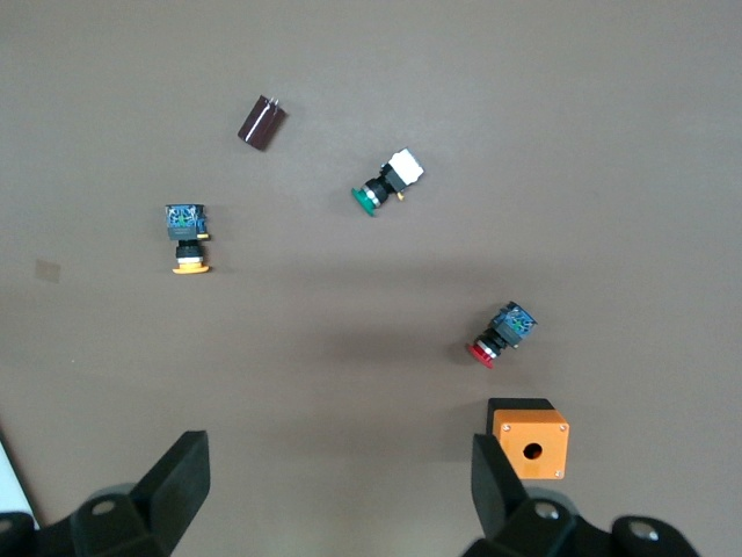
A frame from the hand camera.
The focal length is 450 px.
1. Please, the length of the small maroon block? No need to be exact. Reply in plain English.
Judging from the image, the small maroon block is about 53 mm long.
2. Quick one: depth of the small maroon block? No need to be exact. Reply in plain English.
The camera is separated from the small maroon block by 479 mm.
